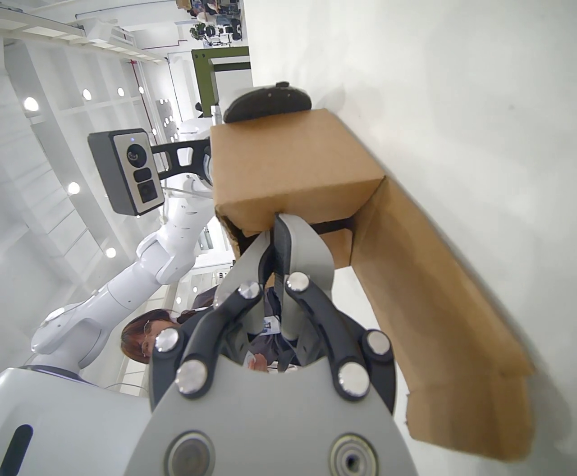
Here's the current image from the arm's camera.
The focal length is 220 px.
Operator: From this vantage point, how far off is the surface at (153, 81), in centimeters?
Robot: Depth: 600.1 cm.
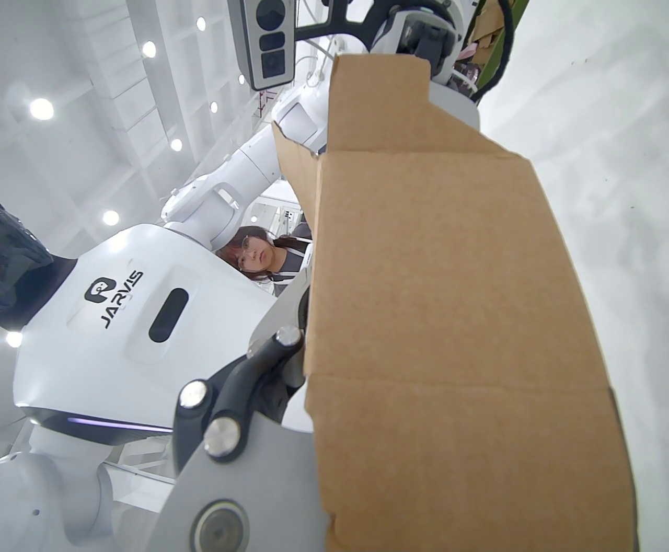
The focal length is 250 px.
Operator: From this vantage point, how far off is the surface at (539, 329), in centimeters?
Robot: Depth: 6.0 cm.
